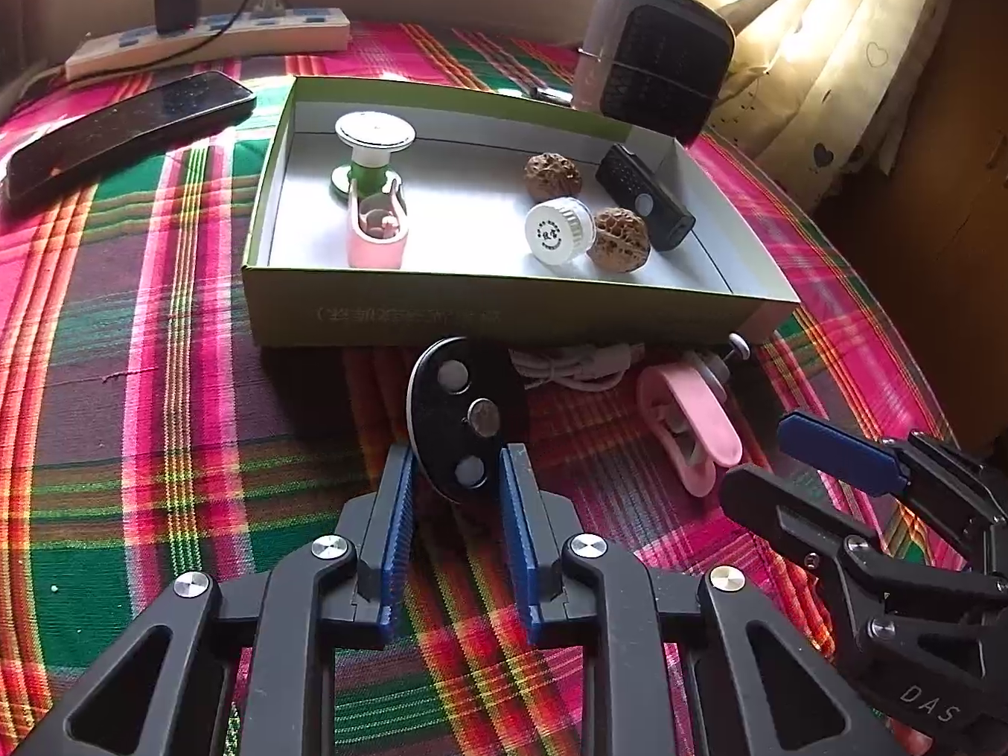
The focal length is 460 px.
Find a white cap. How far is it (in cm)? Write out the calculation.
Position in the image: (555, 230)
Opposite edges: (552, 199), (568, 263)
Span in pixels = √((568 − 552)² + (263 − 199)²) = 66 px
True span ≈ 2.8 cm
Distance = focal length × true span ÷ span in pixels = 460 × 2.8 ÷ 66 = 19.5 cm
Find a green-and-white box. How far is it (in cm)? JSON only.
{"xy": [499, 312], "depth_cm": 14.5}
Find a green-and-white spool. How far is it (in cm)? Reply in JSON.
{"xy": [374, 149], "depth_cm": 17.1}
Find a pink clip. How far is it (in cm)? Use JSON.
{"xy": [376, 228], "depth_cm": 16.9}
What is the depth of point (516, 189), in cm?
23.0
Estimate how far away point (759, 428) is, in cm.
17.2
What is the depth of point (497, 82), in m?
0.342
